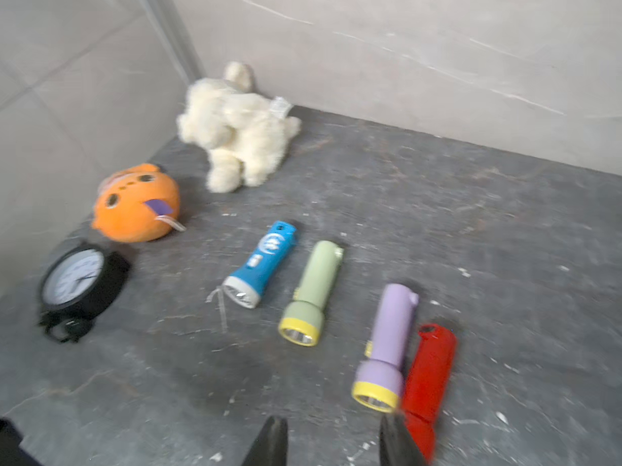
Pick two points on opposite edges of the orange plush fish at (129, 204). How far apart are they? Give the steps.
Real size ≈ 12.1 cm
Edge pixels: (94, 211), (178, 196)
Apparent size = sqrt((178 - 94)^2 + (211 - 196)^2) = 85 px
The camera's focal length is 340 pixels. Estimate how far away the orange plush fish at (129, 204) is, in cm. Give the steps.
Depth = focal length * real size / apparent size = 340 * 12.1 / 85 = 48.4 cm
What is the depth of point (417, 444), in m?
0.080
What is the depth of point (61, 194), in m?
0.643
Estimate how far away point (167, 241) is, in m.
0.552
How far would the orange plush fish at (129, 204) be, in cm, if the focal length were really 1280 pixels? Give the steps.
Depth = focal length * real size / apparent size = 1280 * 12.1 / 85 = 182.2 cm
